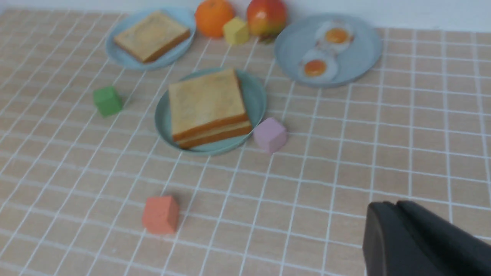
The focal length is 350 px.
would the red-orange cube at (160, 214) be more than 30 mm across yes
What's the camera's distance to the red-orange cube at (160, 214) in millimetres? 456
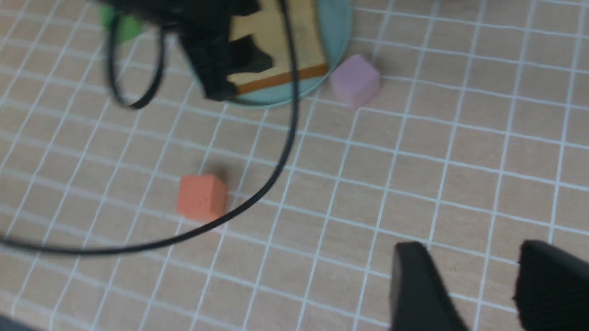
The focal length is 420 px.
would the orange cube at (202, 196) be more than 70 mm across no
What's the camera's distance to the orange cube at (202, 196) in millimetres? 399
